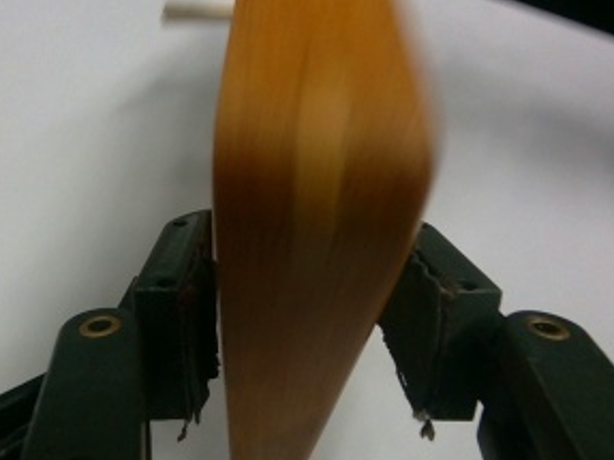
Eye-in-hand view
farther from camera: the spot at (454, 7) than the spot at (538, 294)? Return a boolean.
true
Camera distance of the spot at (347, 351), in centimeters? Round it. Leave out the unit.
8
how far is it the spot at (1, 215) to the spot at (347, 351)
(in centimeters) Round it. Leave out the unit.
16
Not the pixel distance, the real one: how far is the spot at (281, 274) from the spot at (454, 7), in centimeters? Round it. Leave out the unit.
39
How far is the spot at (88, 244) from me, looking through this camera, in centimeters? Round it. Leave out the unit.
17
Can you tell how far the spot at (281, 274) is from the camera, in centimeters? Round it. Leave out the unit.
7
